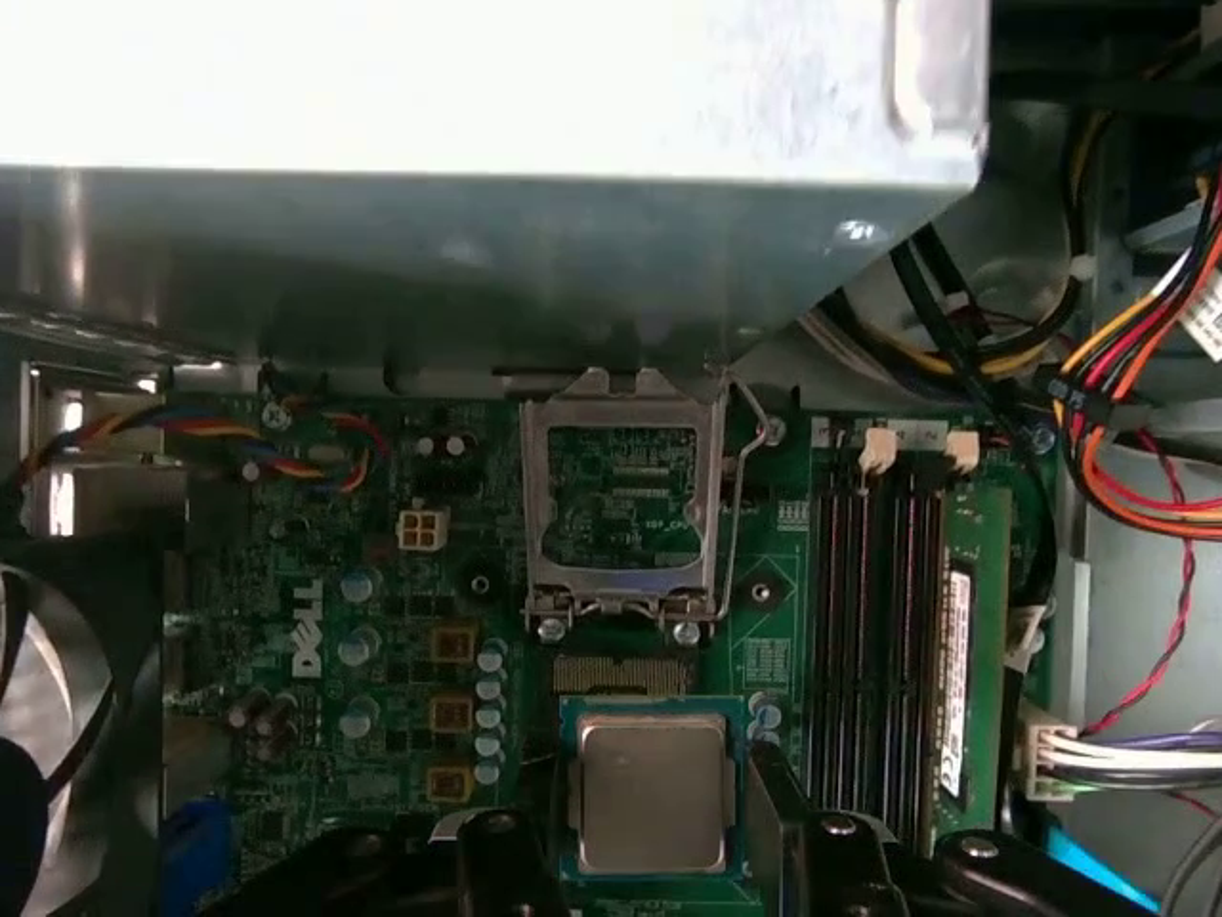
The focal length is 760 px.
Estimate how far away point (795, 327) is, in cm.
21.4
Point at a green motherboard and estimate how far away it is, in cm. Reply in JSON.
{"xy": [358, 612], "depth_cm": 20.3}
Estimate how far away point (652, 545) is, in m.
0.203
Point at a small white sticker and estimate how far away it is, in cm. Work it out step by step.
Location: (961, 583)
Endpoints: (951, 793), (960, 572)
Span in the image = √((960 − 951)² + (793 − 572)²) = 221 px
True span ≈ 5.4 cm
Distance = focal length × true span / span in the image = 760 × 5.4 / 221 = 18.6 cm
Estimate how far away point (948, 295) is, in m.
0.198
